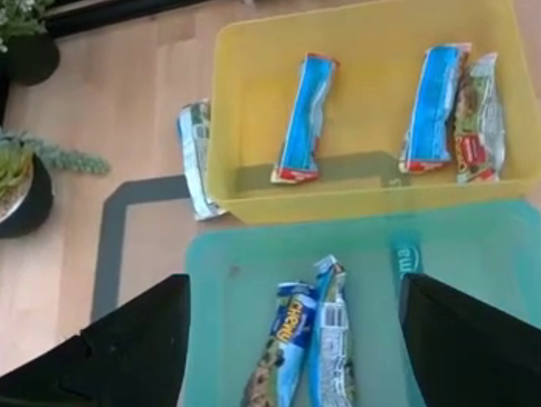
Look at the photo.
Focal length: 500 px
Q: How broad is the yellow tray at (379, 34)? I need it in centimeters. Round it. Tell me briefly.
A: Side to side, the width of the yellow tray at (379, 34) is about 26 centimeters.
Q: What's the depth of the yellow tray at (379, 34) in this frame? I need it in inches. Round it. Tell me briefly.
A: The estimated depth of the yellow tray at (379, 34) from the camera is 18 inches.
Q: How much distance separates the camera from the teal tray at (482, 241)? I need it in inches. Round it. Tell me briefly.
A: Along the camera's viewing axis, the teal tray at (482, 241) is 16 inches out.
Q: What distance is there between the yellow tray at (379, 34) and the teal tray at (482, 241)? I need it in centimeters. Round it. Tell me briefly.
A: From the yellow tray at (379, 34) to the teal tray at (482, 241) it is 21 centimeters.
